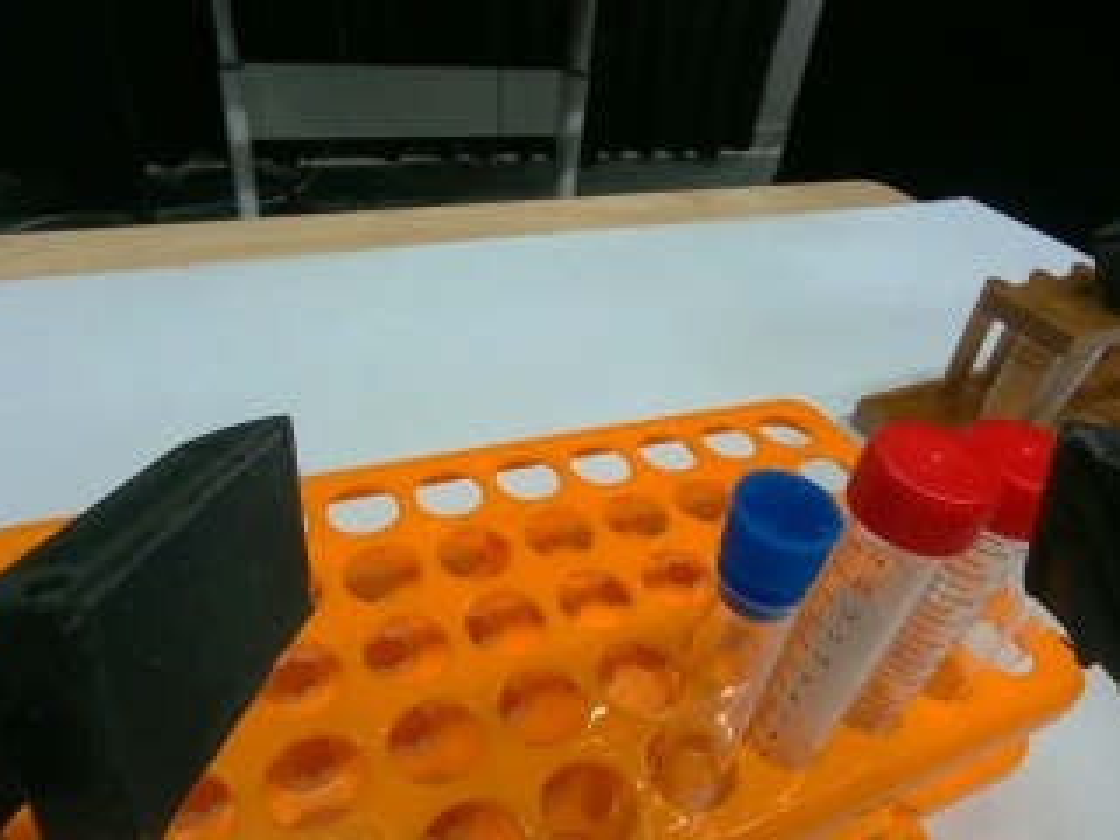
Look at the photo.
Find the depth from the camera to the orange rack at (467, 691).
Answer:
6.1 inches
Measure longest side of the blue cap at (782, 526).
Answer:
0.9 inches
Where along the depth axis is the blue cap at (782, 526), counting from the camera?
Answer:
4.5 inches
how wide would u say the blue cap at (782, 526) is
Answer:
0.6 inches
